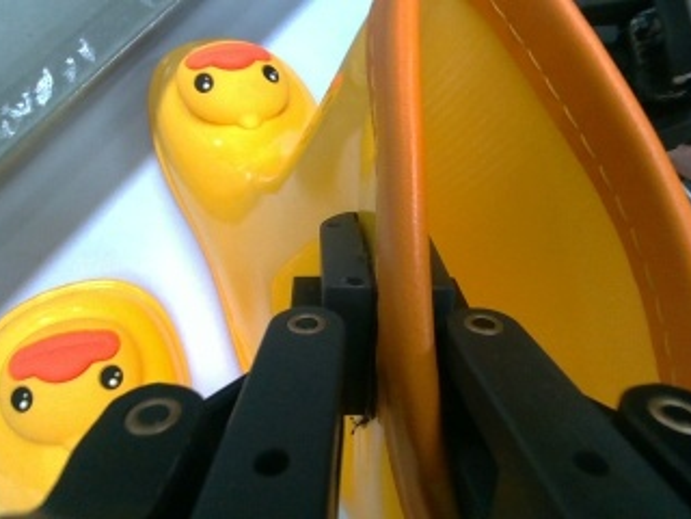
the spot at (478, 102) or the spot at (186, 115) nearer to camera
spot at (478, 102)
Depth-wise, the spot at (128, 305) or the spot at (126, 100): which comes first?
spot at (128, 305)
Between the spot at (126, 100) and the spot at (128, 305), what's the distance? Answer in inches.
4.2
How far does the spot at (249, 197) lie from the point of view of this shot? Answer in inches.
8.1
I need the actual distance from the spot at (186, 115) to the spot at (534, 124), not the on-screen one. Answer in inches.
5.6
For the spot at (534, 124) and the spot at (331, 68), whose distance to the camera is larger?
spot at (331, 68)
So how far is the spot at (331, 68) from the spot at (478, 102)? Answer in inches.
5.4
